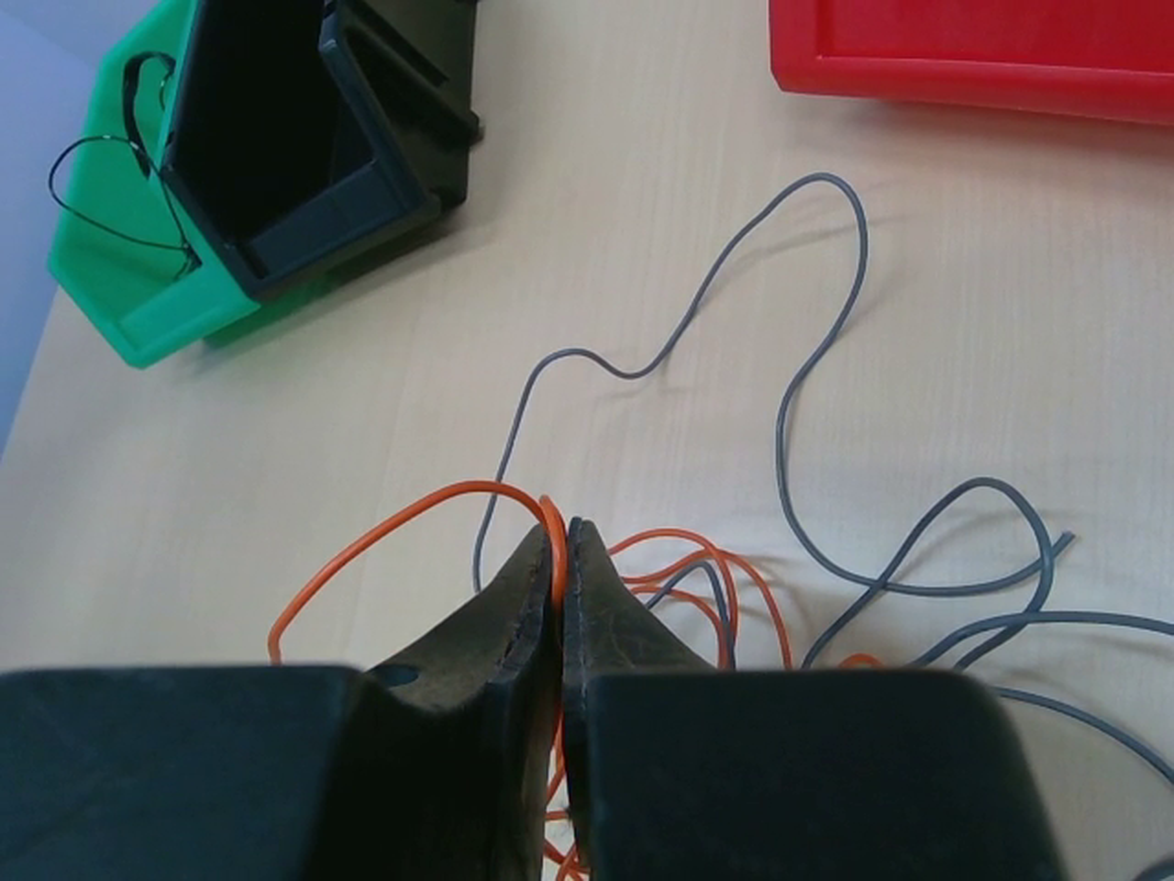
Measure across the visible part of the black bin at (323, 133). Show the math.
Physical size ~ 14.0 cm
Edge pixels: (166, 150), (468, 150)
Size in the image = 468 - 166 = 302 px
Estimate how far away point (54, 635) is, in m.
0.439
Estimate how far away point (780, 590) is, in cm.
18.7
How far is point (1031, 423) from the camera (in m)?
0.163
